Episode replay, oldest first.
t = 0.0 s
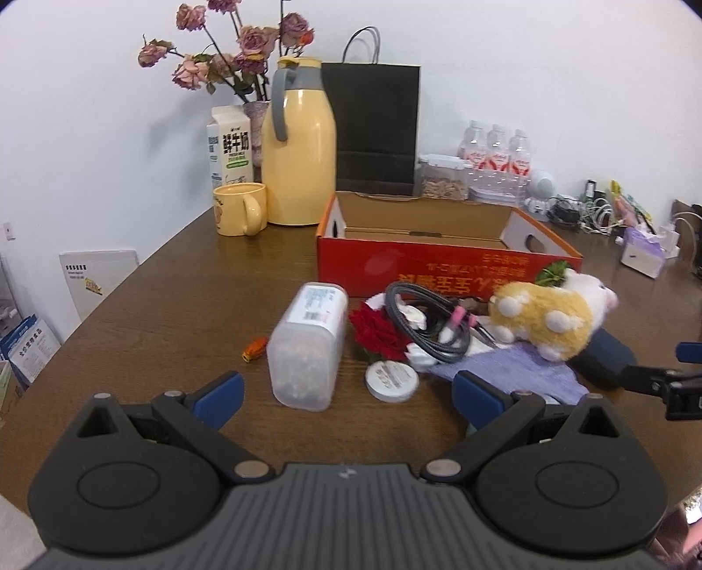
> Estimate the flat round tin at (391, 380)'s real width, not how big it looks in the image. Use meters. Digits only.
0.042
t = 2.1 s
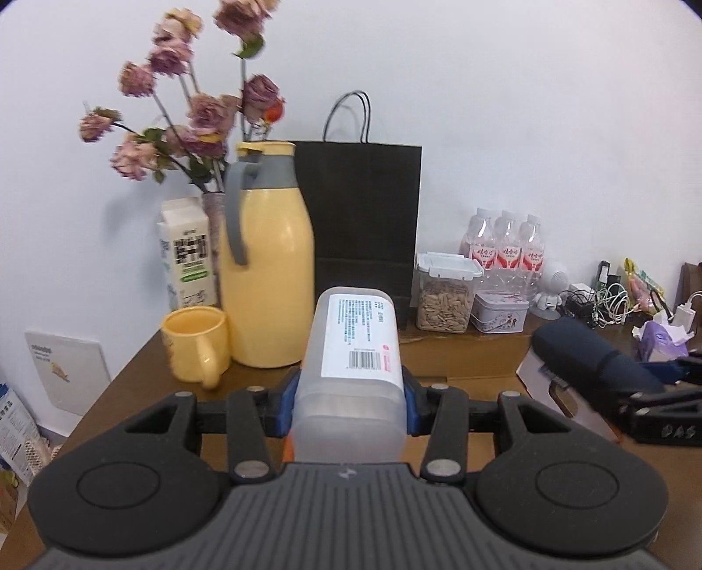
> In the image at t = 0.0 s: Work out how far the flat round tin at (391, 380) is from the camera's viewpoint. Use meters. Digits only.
0.244
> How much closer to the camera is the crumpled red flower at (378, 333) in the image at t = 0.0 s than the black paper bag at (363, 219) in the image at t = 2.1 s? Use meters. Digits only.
0.273
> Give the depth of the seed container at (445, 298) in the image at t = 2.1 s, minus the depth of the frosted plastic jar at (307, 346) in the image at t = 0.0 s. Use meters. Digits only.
0.353
